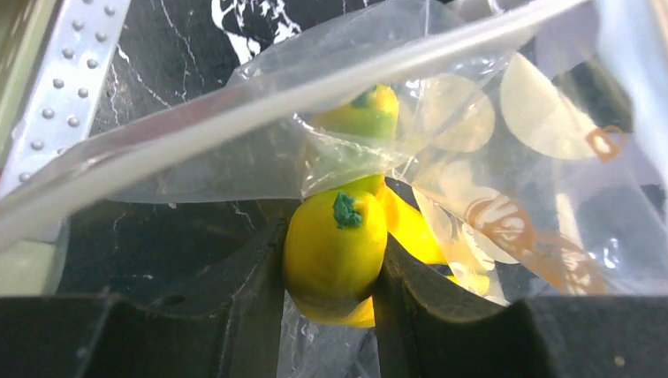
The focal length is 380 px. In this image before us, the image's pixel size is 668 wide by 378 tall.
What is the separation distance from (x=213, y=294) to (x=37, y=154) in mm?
42

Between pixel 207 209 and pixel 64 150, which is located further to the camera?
pixel 207 209

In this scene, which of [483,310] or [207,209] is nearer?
[483,310]

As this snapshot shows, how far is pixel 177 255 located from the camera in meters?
0.171

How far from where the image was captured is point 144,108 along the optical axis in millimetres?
163

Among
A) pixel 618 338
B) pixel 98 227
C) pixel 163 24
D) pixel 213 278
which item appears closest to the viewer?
pixel 618 338

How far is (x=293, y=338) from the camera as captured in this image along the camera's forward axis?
21.7 cm

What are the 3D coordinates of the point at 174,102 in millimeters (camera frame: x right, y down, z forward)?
(-72, -39, 173)

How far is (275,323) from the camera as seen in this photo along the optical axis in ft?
0.376

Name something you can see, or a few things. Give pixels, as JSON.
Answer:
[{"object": "small yellow fruit", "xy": [334, 258]}]

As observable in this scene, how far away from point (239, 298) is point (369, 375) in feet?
0.738

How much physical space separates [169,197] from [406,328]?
0.125 metres

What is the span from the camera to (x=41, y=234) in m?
0.070

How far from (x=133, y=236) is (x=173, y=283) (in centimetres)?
2.8

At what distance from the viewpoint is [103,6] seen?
0.079 m

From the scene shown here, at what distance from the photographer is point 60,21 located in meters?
0.074

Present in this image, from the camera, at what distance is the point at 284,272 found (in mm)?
118

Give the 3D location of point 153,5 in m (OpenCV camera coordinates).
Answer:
(-0.080, -0.081, 0.167)
